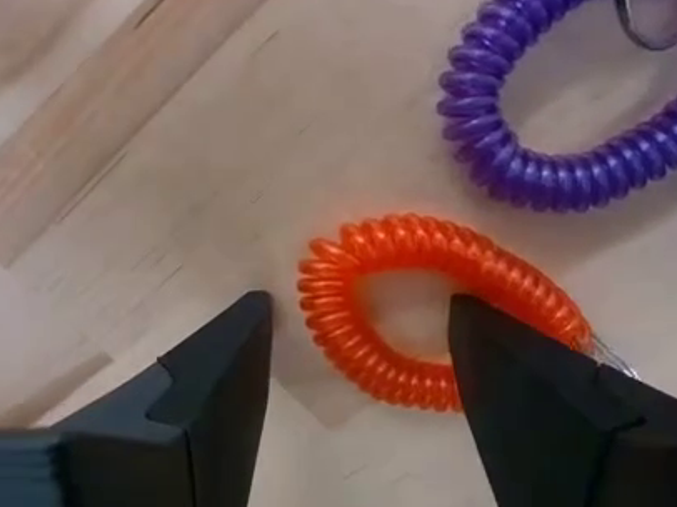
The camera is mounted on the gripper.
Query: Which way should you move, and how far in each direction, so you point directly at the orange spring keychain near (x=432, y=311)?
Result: Right: 1.3 centimeters, up: 0.2 centimeters.
